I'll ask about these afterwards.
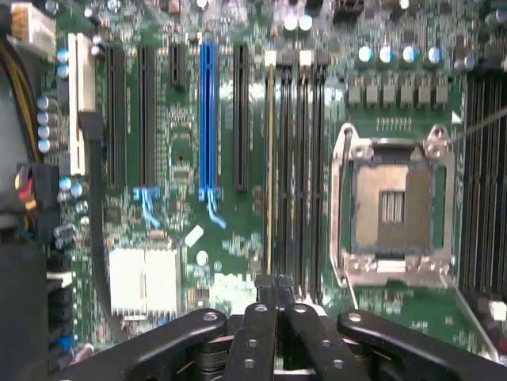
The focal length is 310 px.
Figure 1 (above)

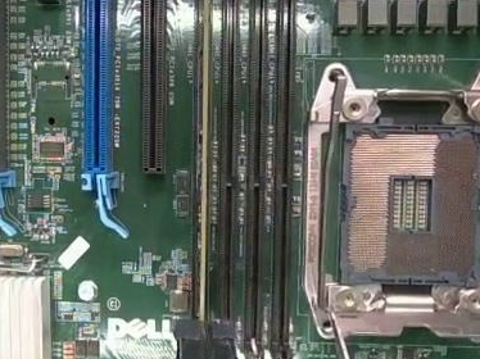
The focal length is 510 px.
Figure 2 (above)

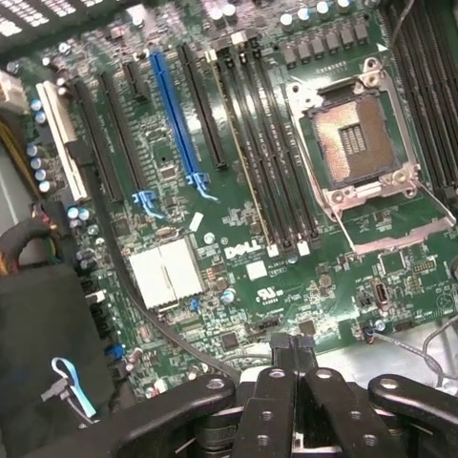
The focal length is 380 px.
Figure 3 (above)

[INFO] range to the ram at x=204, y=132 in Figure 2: 0.187 m.
